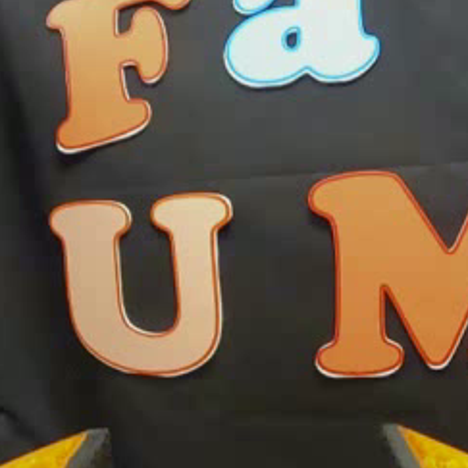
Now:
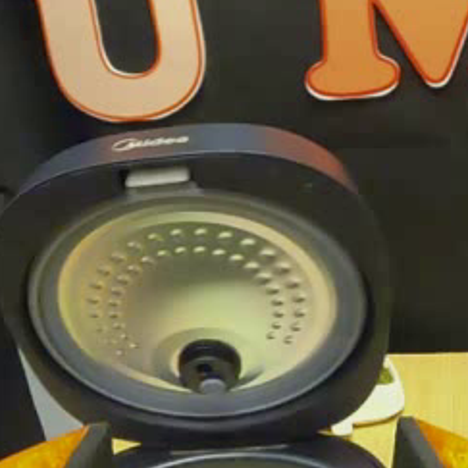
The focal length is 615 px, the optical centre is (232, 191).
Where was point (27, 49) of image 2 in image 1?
[48, 289]
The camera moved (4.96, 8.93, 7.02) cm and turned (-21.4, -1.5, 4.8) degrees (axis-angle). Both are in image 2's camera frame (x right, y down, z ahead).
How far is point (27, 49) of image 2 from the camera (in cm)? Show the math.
Same point in image 1: (48, 289)
Lens distortion: too large to triangulate
Estimated depth ≈ 102.7 cm
